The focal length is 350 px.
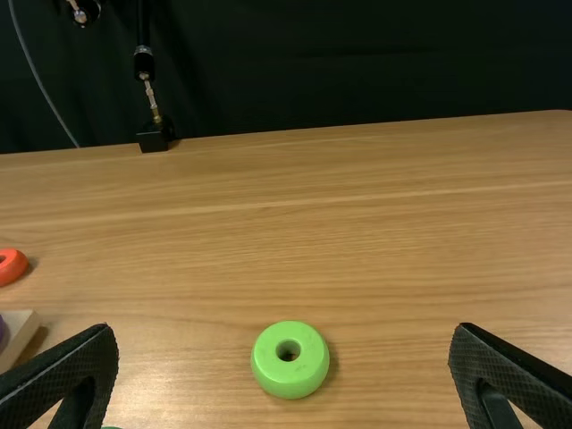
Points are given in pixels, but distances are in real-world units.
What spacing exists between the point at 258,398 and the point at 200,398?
0.040 m

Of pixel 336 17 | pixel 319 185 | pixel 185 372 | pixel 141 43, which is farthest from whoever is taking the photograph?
pixel 336 17

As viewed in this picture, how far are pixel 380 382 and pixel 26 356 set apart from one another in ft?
0.899

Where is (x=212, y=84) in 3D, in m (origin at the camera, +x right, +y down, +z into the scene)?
(-0.133, -0.259, 0.680)

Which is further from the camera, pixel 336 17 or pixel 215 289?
pixel 336 17

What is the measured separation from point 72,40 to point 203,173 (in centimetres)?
40.9

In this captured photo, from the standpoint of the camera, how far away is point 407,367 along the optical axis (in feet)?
0.782

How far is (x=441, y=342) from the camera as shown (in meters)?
0.252

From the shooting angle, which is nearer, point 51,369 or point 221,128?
point 51,369

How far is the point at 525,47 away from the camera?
0.604 meters

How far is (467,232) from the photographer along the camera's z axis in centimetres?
34.8

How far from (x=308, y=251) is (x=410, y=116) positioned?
1.545ft

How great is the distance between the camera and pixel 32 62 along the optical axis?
2.005 feet

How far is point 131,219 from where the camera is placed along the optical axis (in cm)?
42.2

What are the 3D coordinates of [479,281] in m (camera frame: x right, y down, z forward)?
(0.170, 0.056, 0.294)

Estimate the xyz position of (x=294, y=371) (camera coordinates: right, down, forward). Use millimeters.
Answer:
(9, 100, 222)

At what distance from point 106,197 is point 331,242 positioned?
0.316 metres

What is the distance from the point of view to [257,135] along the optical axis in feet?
1.974

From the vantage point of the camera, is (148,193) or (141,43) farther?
(141,43)

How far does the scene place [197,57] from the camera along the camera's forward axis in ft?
2.147

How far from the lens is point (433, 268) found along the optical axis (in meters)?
0.312

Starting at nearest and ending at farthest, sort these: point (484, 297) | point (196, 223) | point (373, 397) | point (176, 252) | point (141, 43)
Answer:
point (373, 397)
point (484, 297)
point (176, 252)
point (196, 223)
point (141, 43)

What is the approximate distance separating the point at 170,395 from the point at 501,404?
0.218m
